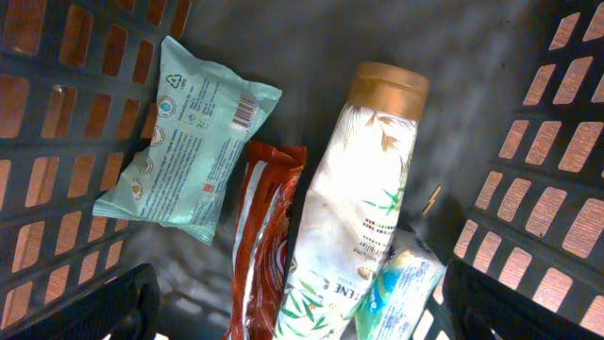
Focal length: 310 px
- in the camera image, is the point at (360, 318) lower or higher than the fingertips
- lower
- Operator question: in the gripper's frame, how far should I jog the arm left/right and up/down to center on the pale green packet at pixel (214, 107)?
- 5.6 cm to the left; 2.2 cm up
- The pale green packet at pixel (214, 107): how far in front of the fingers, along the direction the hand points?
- approx. 12.5 cm
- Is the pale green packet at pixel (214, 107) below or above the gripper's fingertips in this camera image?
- above
